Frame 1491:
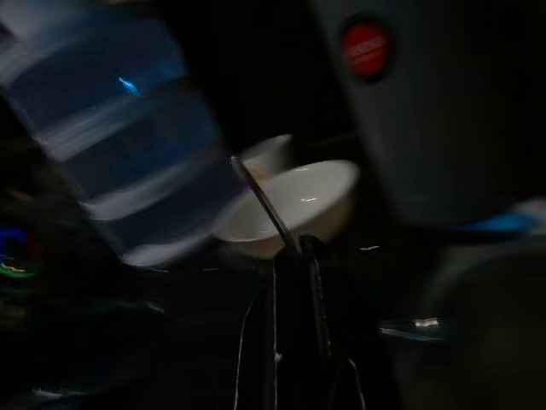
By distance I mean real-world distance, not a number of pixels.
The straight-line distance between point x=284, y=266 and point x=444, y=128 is 190mm.
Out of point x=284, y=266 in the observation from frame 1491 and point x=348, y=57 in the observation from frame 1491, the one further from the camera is point x=348, y=57 in the observation from frame 1491.
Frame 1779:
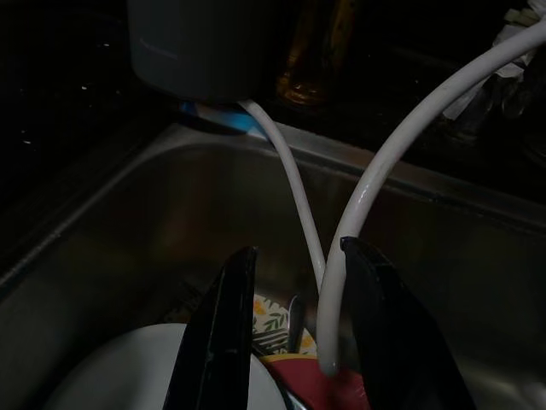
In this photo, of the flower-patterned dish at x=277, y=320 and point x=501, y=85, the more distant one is the flower-patterned dish at x=277, y=320.
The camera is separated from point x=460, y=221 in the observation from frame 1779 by 245mm.
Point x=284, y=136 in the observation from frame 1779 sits 259mm from the camera.
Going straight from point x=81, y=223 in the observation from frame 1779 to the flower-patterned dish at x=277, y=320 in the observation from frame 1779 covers 208mm.
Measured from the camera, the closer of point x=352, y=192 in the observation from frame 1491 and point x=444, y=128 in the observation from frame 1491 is point x=444, y=128 in the observation from frame 1491.
